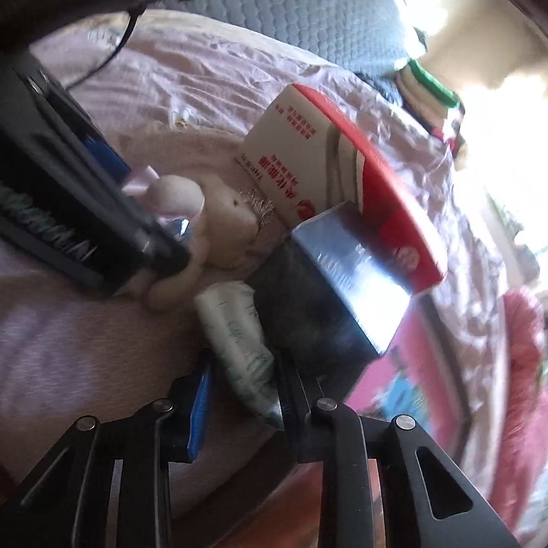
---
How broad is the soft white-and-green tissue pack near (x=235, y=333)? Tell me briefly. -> It measures about 2.1 cm.
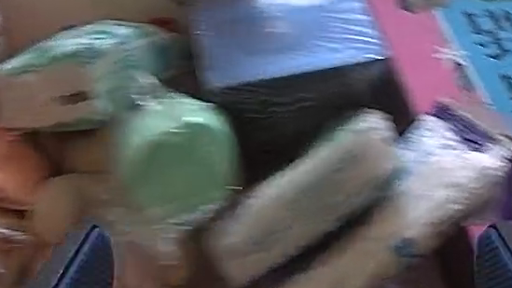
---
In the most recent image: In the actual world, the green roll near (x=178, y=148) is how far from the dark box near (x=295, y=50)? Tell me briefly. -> approx 6.3 cm
